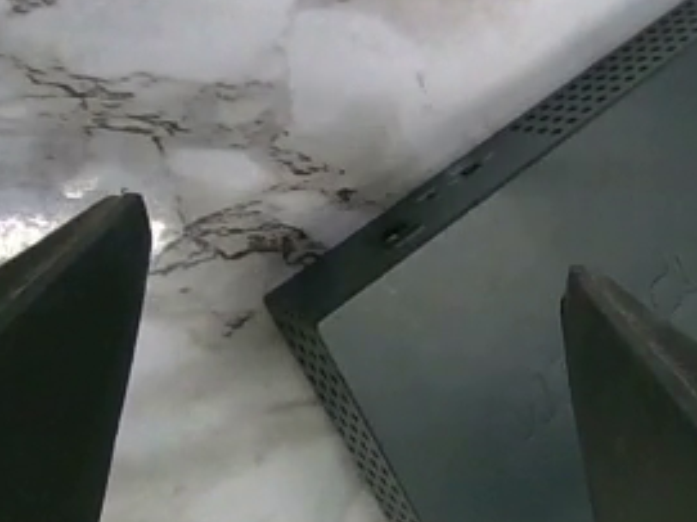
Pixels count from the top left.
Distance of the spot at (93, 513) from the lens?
Around 5.2 in.
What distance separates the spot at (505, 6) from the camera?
8.9 in.
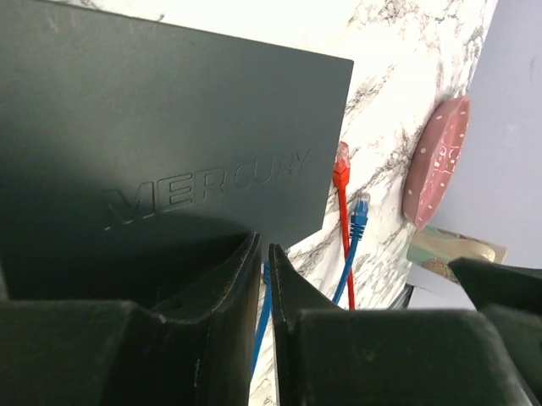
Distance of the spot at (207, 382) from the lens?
Around 2.4 in.
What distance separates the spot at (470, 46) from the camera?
18.0 in.
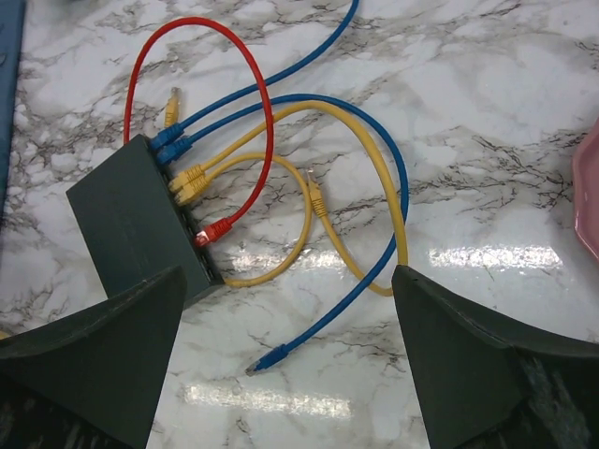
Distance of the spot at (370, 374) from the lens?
Around 11.1 in.
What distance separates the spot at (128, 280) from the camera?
12.6 in.
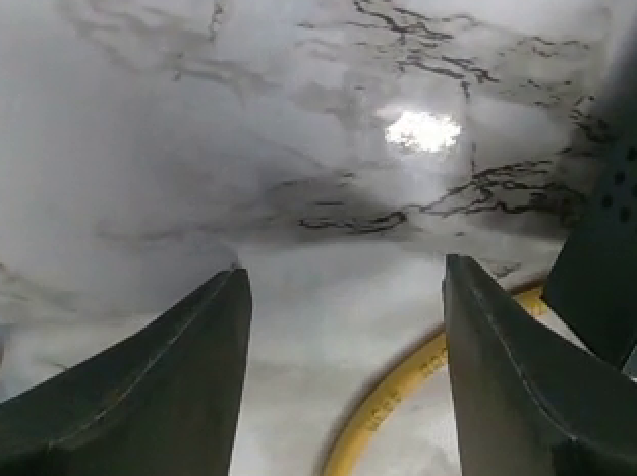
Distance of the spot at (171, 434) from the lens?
Around 3.8 in.
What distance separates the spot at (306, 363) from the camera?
6.7 in.
